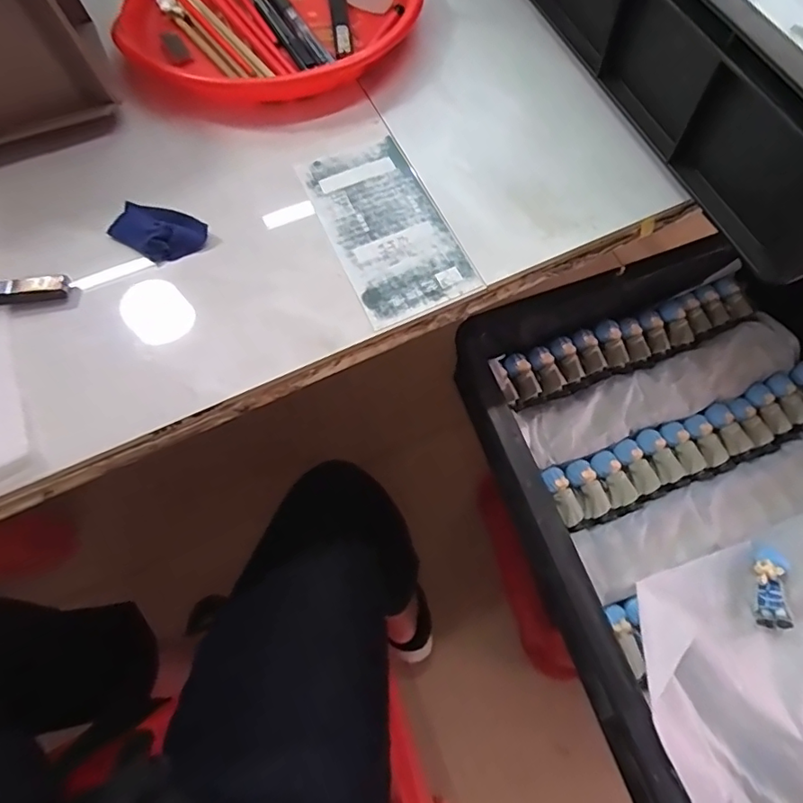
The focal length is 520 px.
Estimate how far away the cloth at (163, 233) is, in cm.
35.4
